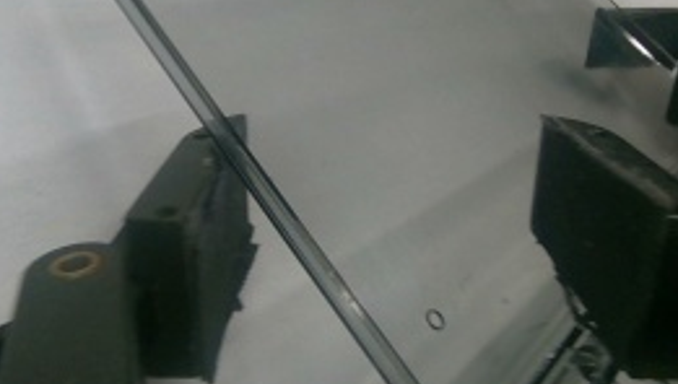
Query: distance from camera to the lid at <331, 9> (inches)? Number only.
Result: 6.3
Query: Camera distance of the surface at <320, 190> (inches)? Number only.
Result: 4.8
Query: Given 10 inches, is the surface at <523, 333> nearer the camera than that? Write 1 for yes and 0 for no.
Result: 1
